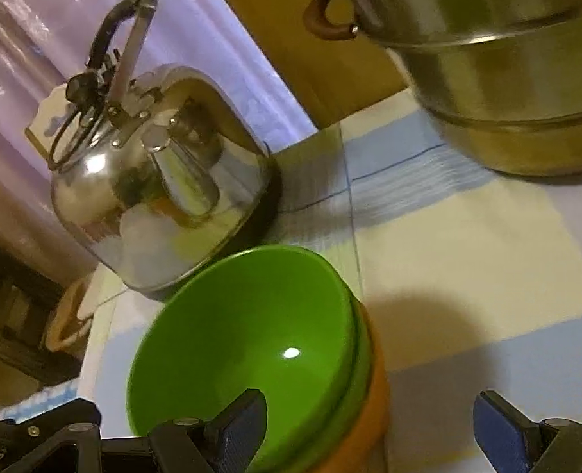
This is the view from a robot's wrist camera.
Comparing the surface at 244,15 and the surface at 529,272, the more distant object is the surface at 244,15.
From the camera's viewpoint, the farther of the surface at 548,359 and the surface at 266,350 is the surface at 266,350.
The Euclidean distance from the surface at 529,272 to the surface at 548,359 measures 70 mm.
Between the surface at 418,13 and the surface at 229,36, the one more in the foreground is the surface at 418,13.
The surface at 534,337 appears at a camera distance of 271 mm.
